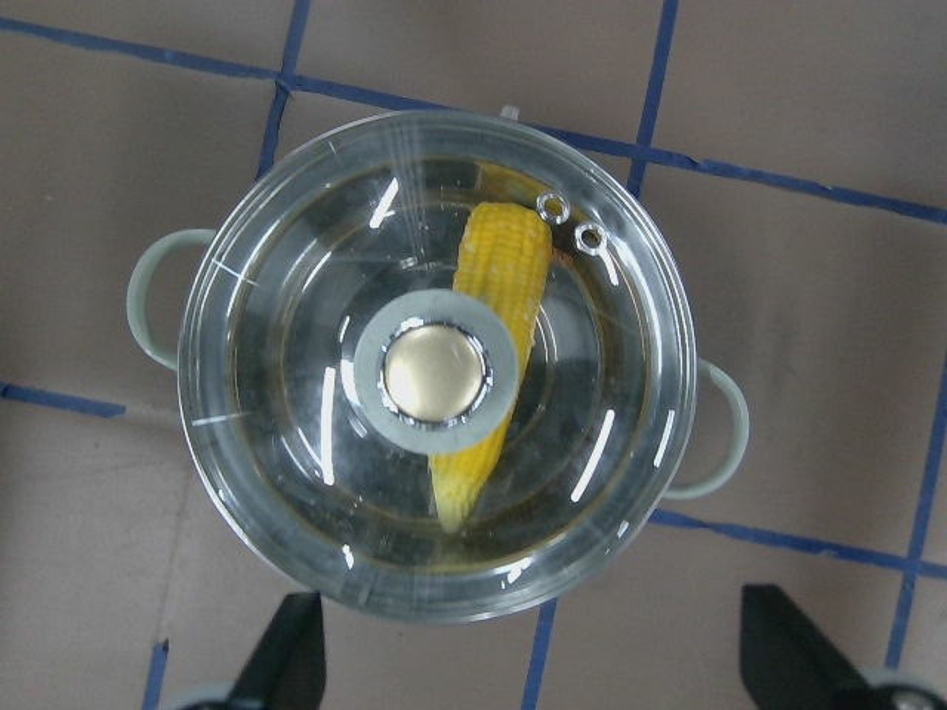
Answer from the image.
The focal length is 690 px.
Relative to the jaws, the side-to-side position of the lid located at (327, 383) is 10 centimeters left.
Along the gripper's pointing direction, the lid lies ahead of the fingertips by 25 centimeters.
Viewed through the wrist-mounted camera, the corn located at (505, 258) is displaced vertically from the gripper's boresight by 9 centimeters up.
Only counting the approach direction, the corn located at (505, 258) is forward of the fingertip plane by 21 centimeters.
